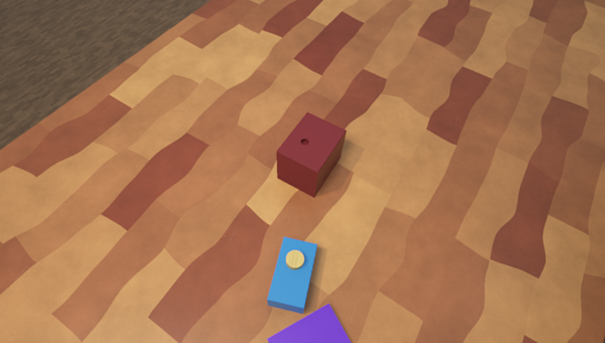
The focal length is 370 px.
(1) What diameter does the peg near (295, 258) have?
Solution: 0.7 inches
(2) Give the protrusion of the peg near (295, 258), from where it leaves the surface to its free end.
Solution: 0.3 inches
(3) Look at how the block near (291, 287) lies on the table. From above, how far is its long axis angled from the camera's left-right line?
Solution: 78°
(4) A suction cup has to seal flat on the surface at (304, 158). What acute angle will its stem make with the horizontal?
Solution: 90°
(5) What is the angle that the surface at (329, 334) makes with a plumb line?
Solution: 90°
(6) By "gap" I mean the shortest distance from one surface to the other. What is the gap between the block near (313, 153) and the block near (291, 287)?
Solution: 2.6 inches
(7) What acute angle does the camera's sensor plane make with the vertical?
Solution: 57°
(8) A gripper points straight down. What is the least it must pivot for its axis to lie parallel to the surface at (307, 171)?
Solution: 0°
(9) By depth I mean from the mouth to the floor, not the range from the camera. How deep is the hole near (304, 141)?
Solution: 0.2 inches
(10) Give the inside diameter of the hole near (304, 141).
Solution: 0.4 inches
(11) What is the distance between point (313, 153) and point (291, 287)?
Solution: 5.6 inches
